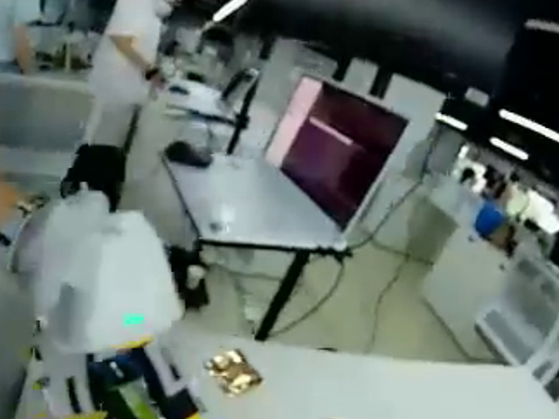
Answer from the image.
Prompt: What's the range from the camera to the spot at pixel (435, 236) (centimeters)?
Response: Roughly 337.9 centimeters.

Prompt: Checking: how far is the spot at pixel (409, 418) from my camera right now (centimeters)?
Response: Roughly 47.8 centimeters.

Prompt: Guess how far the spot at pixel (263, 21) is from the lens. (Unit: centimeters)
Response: Roughly 75.9 centimeters.

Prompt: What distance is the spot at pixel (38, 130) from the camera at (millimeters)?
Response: Roughly 1080 millimeters.

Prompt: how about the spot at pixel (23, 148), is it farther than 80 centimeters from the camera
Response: Yes.

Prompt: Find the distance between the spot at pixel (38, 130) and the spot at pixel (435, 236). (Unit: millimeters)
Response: Roughly 3346 millimeters.

